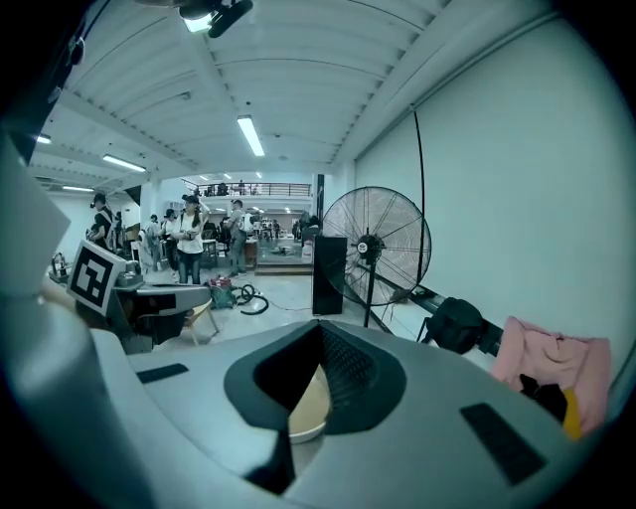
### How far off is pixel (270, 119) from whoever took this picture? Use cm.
207.6 centimeters from the camera.

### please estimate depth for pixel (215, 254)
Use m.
Looks like 3.943 meters.

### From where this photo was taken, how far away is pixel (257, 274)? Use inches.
Roughly 142.9 inches.

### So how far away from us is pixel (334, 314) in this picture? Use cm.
Pixel (334, 314) sits about 208.7 centimeters away.

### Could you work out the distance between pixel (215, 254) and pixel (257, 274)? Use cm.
That's roughly 167.2 centimeters.

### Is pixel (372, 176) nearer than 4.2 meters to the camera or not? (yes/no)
yes

